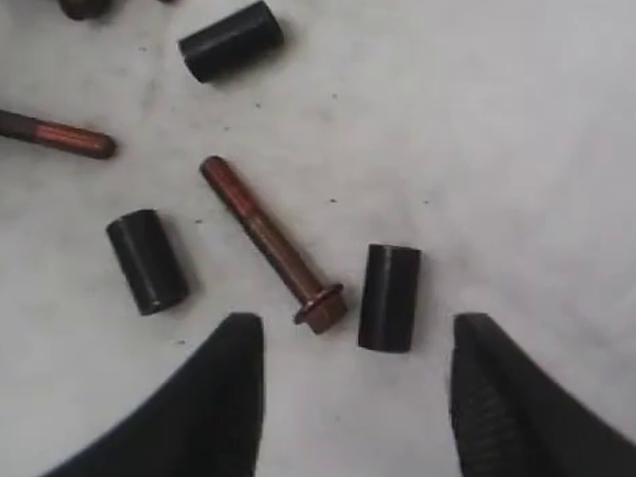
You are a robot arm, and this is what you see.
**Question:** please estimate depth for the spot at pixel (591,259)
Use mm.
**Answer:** 215 mm.

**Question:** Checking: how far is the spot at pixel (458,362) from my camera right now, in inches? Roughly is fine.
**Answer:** 5 in.

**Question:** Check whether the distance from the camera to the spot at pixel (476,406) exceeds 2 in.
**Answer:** Yes.

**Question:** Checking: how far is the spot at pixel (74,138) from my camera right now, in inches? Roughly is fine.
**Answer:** 10 in.

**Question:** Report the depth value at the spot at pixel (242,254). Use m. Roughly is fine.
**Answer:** 0.24 m.

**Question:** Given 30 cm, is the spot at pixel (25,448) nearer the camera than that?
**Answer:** Yes.

